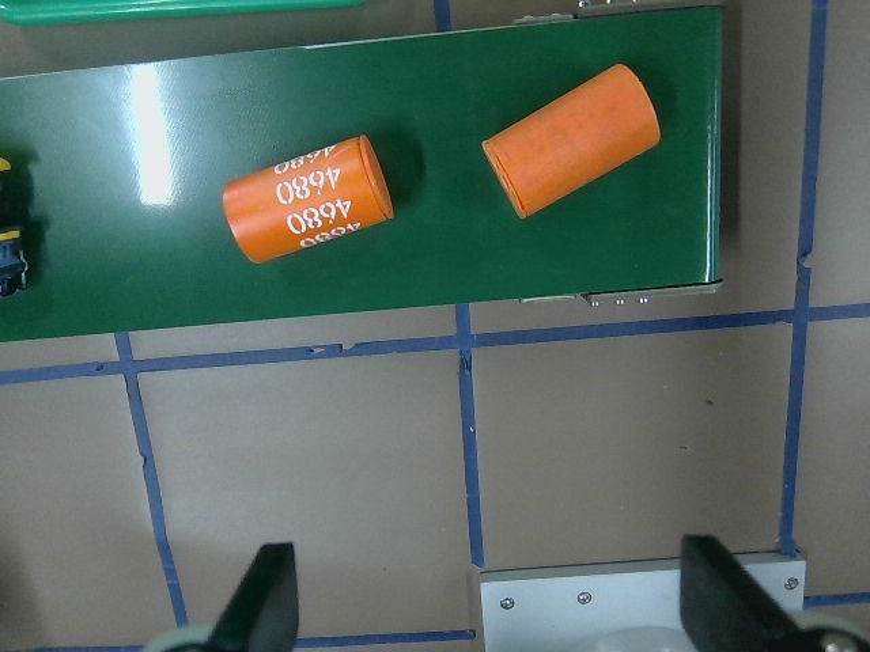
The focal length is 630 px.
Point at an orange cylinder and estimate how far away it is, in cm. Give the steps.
Pixel: (602, 122)
Opposite edges: (500, 181), (647, 98)
Apparent size = √((647 − 500)² + (181 − 98)²) = 169 px
Real size ≈ 8.4 cm
Distance = focal length × real size / apparent size = 630 × 8.4 / 169 = 31.3 cm
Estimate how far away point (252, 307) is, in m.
0.376
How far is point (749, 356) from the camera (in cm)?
45.4
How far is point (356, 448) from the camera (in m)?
0.476
